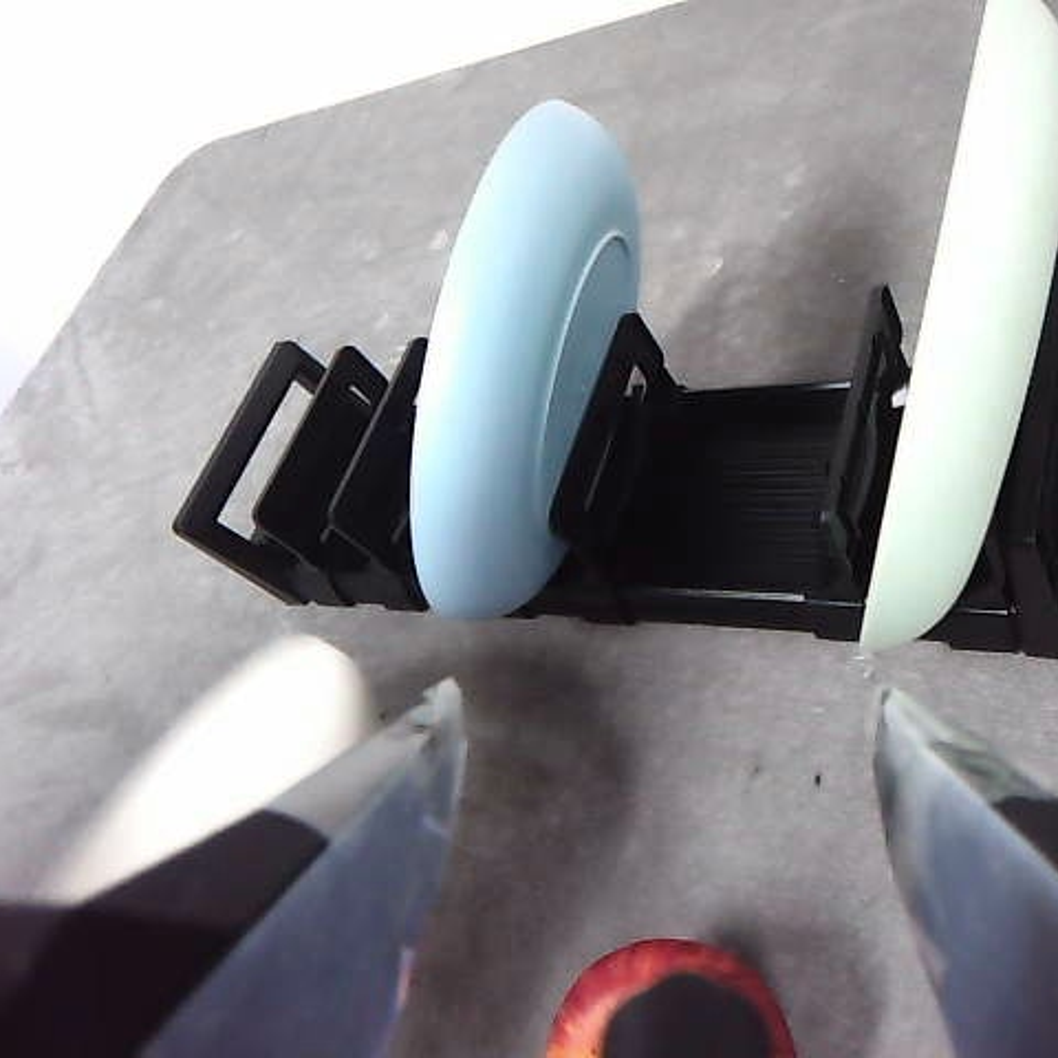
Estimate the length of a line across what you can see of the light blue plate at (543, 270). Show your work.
Real size ≈ 18.0 cm
Edges: (448, 613), (589, 117)
Size in the image = √((589 - 448)² + (613 - 117)²) = 516 px
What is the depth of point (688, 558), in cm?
42.5
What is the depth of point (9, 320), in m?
0.934
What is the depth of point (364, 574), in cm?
48.4
